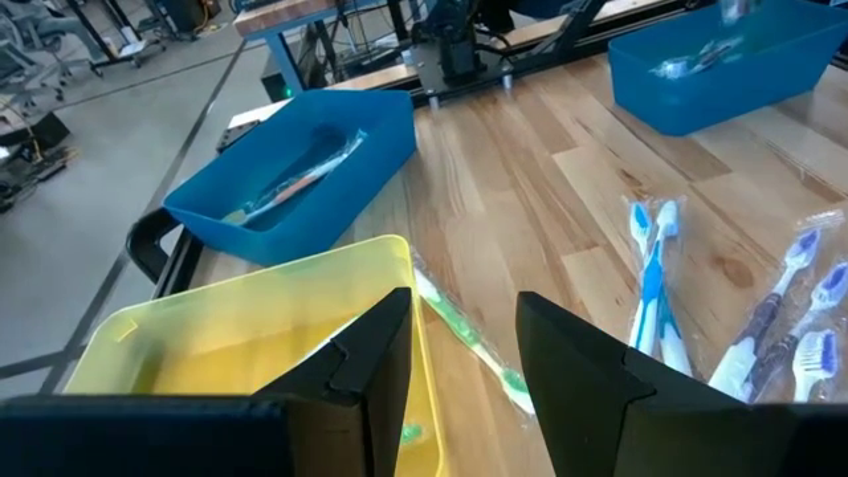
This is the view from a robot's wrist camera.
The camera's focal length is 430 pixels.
Which way to the yellow bin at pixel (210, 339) from the tool tip, left or right? left
Determine if the end effector, advanced 80 mm along its pointing direction, would still be short of the toothbrush at pixel (737, 362). Reply YES or NO. YES
Before grasping the toothbrush at pixel (737, 362), what lateral and vertical alignment move is needed? A rough figure will do. 172 mm to the right and 95 mm down
